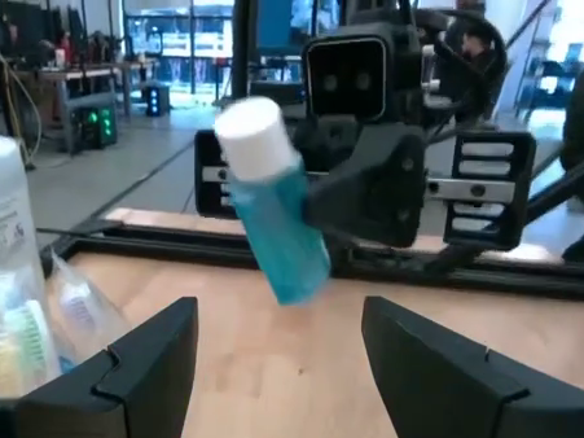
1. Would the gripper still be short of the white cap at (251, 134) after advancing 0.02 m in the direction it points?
yes
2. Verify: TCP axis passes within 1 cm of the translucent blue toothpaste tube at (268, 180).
no
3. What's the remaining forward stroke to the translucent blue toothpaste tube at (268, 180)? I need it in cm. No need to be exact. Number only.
5
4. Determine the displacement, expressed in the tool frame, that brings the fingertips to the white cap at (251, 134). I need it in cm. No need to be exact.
left: 1, up: 4, forward: 4
